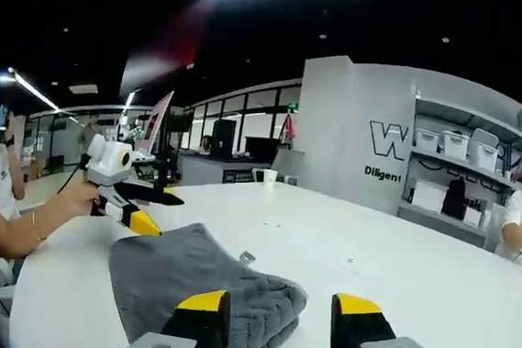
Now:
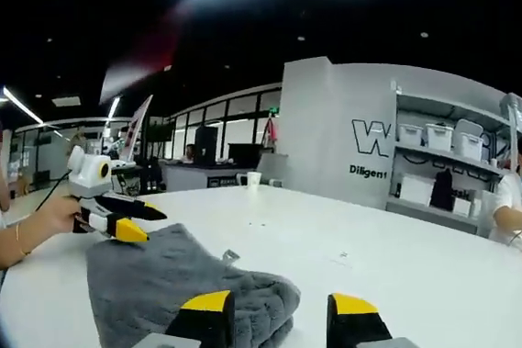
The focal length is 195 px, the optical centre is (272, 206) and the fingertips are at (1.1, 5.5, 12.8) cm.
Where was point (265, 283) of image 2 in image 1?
[278, 286]
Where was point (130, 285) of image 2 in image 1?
[157, 281]
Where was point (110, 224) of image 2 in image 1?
[125, 215]
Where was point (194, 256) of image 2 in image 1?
[214, 256]
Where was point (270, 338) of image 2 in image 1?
[277, 334]
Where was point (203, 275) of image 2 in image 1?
[222, 275]
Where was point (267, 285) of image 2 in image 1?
[280, 288]
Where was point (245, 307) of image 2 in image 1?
[261, 306]
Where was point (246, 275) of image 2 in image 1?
[261, 277]
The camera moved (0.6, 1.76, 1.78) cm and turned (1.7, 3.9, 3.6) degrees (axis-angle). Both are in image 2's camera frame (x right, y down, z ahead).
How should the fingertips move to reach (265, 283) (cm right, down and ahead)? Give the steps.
Same point in image 1: (278, 286)
Lens distortion: too large to triangulate
Depth by eye ~ 16.4 cm
Right of the camera ~ -0.7 cm
Down from the camera ~ 6.9 cm
From the fingertips = (right, down, depth) - fingertips = (-0.7, 6.9, 16.4) - (1.1, 5.5, 12.8) = (-1.8, 1.4, 3.6) cm
Between the fingers? no
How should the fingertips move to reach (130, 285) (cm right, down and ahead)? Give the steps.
Same point in image 1: (157, 281)
Lens distortion: too large to triangulate
Depth by eye ~ 14.7 cm
Right of the camera ~ -14.5 cm
Down from the camera ~ 8.0 cm
From the fingertips = (right, down, depth) - fingertips = (-14.5, 8.0, 14.7) - (1.1, 5.5, 12.8) = (-15.6, 2.5, 1.9) cm
Between the fingers? no
